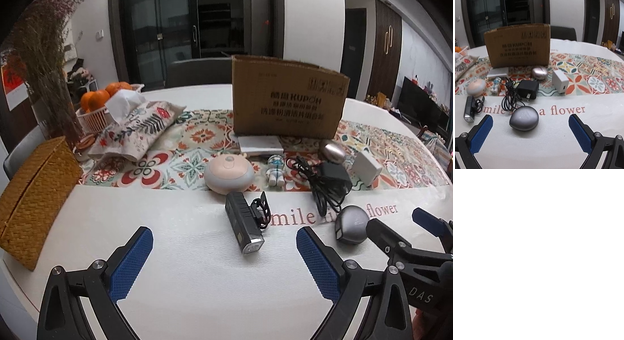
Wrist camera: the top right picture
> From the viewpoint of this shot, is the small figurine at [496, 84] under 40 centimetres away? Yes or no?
Yes
